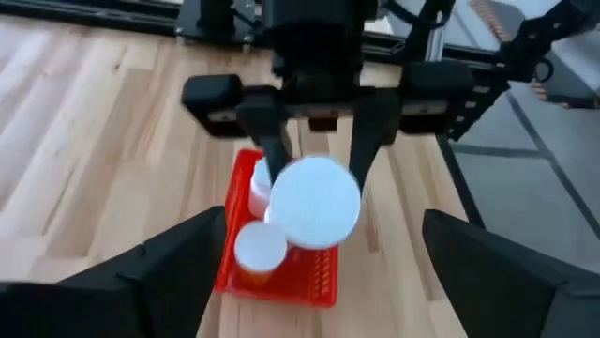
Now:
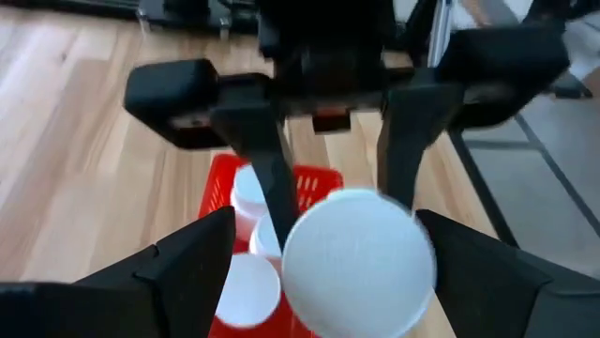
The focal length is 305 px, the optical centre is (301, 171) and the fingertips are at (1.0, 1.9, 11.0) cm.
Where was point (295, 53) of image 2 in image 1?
[294, 73]
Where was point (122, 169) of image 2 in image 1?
[165, 158]
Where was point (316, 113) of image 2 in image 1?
[310, 116]
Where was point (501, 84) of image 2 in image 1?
[443, 101]
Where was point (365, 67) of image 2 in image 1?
[340, 85]
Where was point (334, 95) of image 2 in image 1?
[320, 103]
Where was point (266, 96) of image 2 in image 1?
[274, 101]
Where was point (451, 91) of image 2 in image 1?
[396, 105]
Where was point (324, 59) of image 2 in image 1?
[312, 79]
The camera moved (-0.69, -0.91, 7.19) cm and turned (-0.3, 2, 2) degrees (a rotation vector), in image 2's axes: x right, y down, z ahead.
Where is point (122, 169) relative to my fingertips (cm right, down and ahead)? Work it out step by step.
Same point in image 1: (165, 158)
Lens distortion: small
Corrected for the turn = (165, 158) rotated by (0.3, -2, -2) degrees = (152, 161)
Shift in x = 152 - 122 = 30 px
Pixels from centre = 152 - 301 = -149 px
Depth = (focal length × move right - pixels from centre × move ahead) / shift = (305 × (-0.69) - (-149) × 7.19) / 30 = (-210.45 - (-1071.31)) / 30 = 860.86 / 30 = 28.7 cm
Right of the camera ≈ -17.1 cm
Down from the camera ≈ -0.2 cm
From the fingertips = (right, down, depth) - fingertips = (-17.1, -0.2, 28.7) - (1.0, 1.9, 11.0) = (-18.1, -2.1, 17.7) cm
Would the fingertips close on that exact spot? no
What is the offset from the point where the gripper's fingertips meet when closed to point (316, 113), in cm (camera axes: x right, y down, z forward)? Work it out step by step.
Same point in image 1: (310, 116)
Lens distortion: small, but there's too little parallax to triangulate reliably
Depth by eye ≈ 15.5 cm
Right of the camera = (x - centre x) × depth / focal length = (316 - 301) × 15.5 / 305 = 0.8 cm
Down from the camera = (y - centre y) × depth / focal length = (113 - 171) × 15.5 / 305 = -2.9 cm
From the fingertips = (right, down, depth) - fingertips = (0.8, -2.9, 15.5) - (1.0, 1.9, 11.0) = (-0.2, -4.8, 4.5) cm
Would the fingertips close on that exact spot? no
